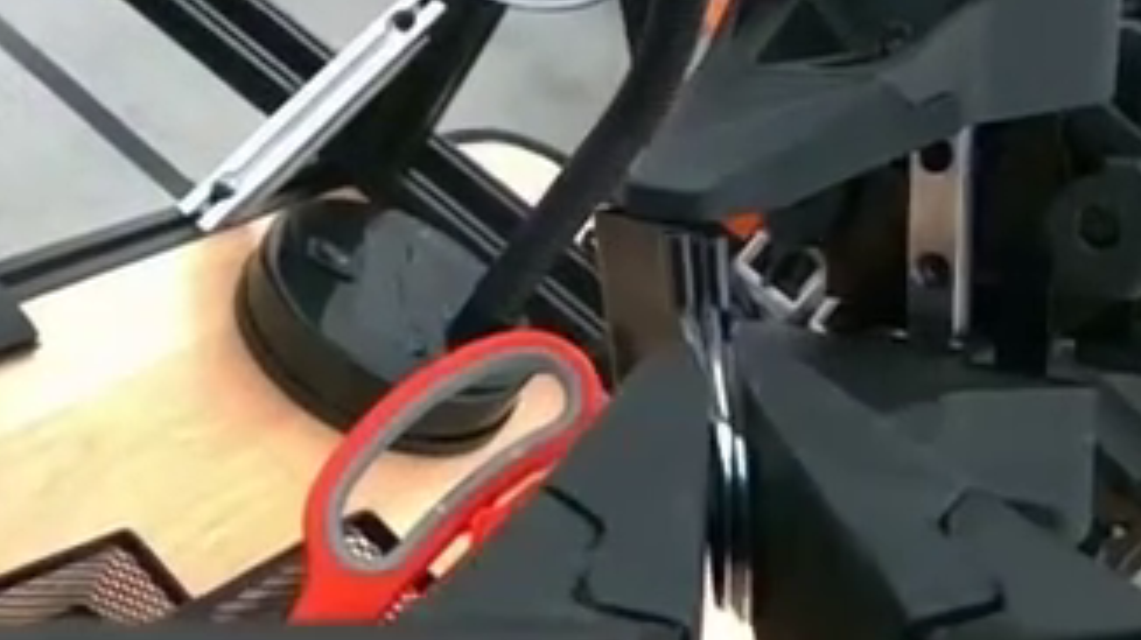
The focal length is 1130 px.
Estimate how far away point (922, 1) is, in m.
0.167
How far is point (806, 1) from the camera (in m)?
0.175
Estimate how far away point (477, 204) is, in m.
0.598
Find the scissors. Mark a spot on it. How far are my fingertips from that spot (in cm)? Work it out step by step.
Where the fingertips would meet: pixel (709, 390), depth ≈ 10.9 cm
Scissors: pixel (358, 589), depth ≈ 22.4 cm
Forward = object depth - fingertip depth = 22.4 - 10.9 = 11.5 cm
Right of the fingertips ≈ -5.9 cm
Down from the fingertips ≈ 5.9 cm
Straight-line distance = √(forward² + right² + down²) = √(11.5² + (-5.9)² + 5.9²) = 14.2 cm
